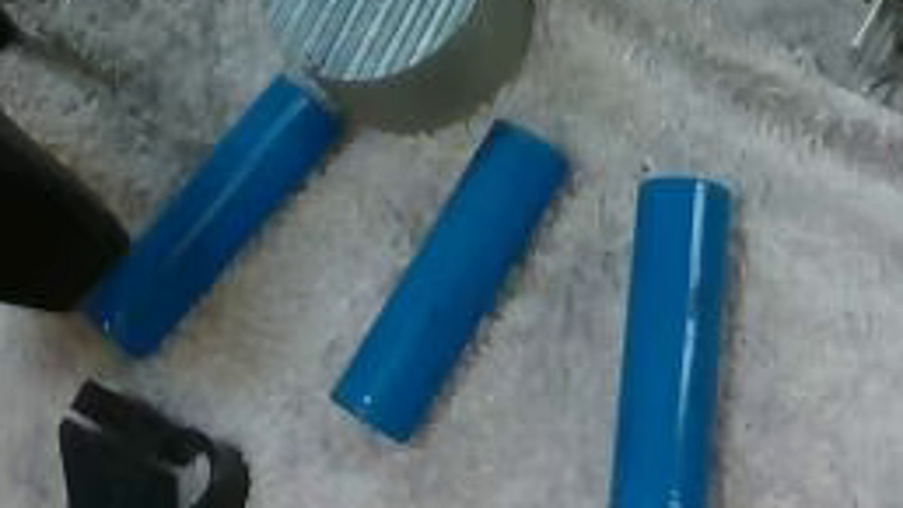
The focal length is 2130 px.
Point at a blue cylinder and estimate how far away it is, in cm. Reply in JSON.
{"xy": [680, 250], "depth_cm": 39.7}
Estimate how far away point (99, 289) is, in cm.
43.5
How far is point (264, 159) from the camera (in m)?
0.44
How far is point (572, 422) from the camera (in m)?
0.41
